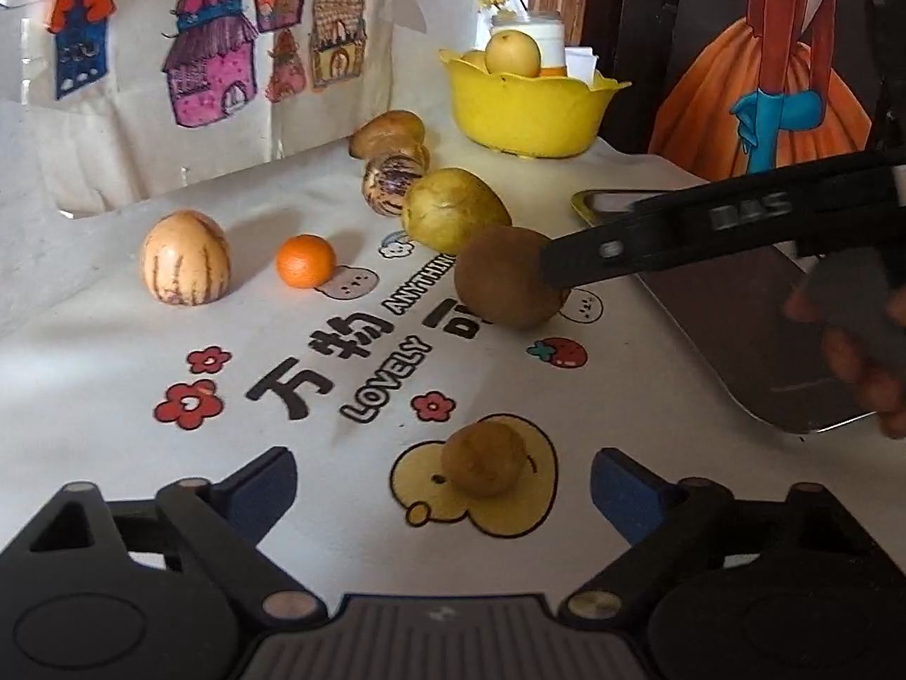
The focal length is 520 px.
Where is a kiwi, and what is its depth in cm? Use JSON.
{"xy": [498, 280], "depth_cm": 25.2}
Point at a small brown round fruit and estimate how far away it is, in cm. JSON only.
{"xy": [486, 454], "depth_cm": 17.3}
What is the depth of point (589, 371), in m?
0.25
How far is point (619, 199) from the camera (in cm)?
43.9
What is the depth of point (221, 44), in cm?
28.9
